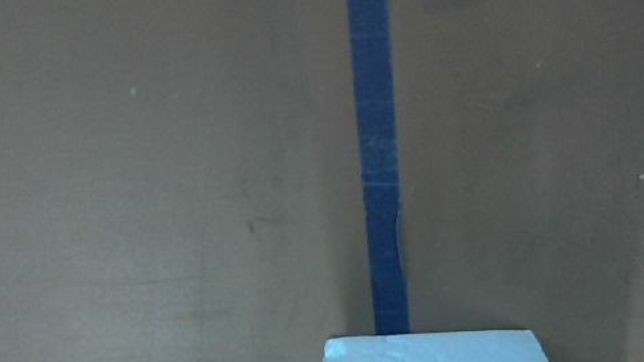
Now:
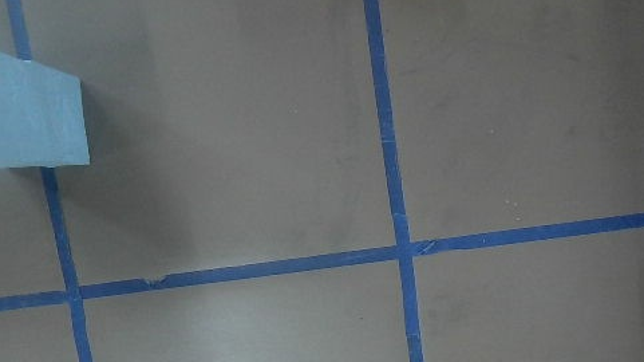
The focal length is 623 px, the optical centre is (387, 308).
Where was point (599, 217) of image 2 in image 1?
out of view
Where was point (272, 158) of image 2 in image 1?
[66, 207]
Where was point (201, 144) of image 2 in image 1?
out of view
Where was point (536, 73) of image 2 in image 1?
out of view
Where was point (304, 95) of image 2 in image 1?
[145, 39]
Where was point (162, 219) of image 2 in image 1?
out of view
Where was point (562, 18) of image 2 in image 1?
out of view
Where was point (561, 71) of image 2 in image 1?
out of view
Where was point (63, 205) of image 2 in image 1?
out of view
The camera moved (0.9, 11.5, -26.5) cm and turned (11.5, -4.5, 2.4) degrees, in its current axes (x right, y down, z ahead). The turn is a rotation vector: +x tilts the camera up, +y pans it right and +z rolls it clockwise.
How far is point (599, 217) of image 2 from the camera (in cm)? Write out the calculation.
Match in image 1: out of view, so can't triangulate
Estimated depth ≈ 43.7 cm
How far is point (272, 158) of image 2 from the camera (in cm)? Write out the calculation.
Match in image 1: (66, 207)
Lens distortion: small
With the camera's turn undone = (66, 207) rotated by (-11.5, 4.5, -2.4) degrees = (127, 346)
Shift in y = 346 - 158 = 188 px
Pixels from centre = 346 - 308 = 38 px
Depth = (focal length × move down - pixels from centre × move ahead) / shift = (623 × 11.5 - 38 × (-26.5)) / 188 = (7164.5 - (-1007)) / 188 = 8171.5 / 188 = 43.5 cm
